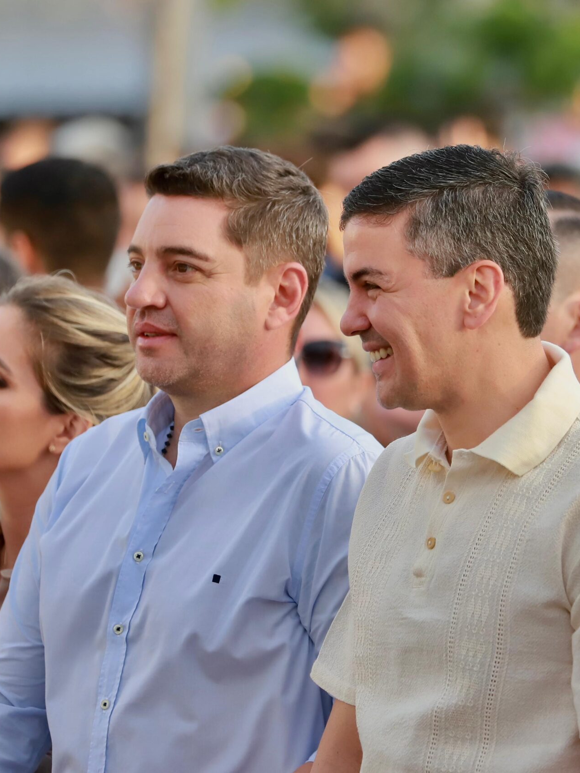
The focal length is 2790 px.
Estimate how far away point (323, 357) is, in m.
10.102
